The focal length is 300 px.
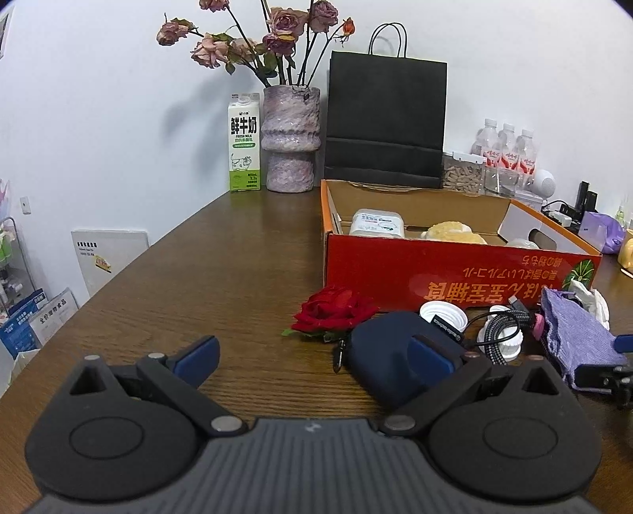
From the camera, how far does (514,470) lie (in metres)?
0.036

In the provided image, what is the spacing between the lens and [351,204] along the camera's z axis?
1.456ft

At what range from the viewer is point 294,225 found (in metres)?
0.464

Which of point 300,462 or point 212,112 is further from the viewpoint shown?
point 212,112

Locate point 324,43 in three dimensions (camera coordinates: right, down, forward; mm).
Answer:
(24, -550, 583)

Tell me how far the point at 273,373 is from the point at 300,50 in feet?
2.303

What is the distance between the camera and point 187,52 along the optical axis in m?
0.611

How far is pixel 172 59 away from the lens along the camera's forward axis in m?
0.620

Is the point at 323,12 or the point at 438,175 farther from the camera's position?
the point at 438,175

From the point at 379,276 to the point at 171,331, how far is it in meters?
0.181

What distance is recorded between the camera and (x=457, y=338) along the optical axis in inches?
7.37

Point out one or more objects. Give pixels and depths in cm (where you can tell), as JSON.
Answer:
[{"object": "white labelled pack", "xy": [378, 223], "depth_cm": 33.9}, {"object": "black paper bag", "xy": [386, 122], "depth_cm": 57.0}, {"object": "coiled black braided cable", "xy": [492, 333]}, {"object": "navy pouch", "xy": [390, 358], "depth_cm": 17.3}]

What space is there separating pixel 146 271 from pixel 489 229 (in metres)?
0.532

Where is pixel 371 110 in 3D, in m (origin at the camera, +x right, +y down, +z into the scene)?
(0.122, -0.331, 0.563)

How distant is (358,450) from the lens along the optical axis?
0.051m

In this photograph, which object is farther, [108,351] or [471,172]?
[471,172]

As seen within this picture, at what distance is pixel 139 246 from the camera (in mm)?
896

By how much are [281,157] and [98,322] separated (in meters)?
0.516
